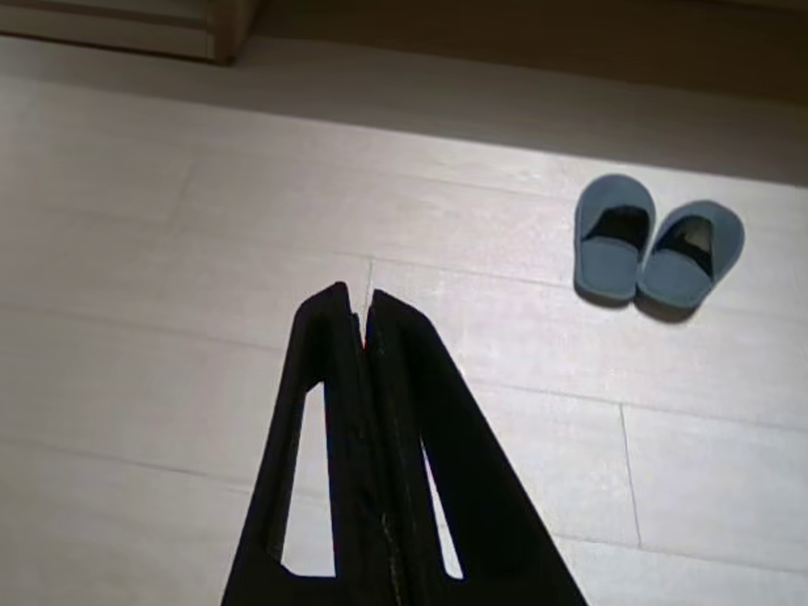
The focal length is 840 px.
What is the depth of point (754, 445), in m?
0.949
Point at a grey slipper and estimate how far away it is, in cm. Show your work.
Position in the image: (614, 207)
Opposite edges: (576, 228), (646, 246)
Apparent size = sqrt((646 - 576)**2 + (246 - 228)**2) = 72 px
Real size ~ 9.6 cm
Depth = focal length * real size / apparent size = 840 * 9.6 / 72 = 112.0 cm
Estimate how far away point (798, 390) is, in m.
1.014
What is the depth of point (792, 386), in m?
1.017
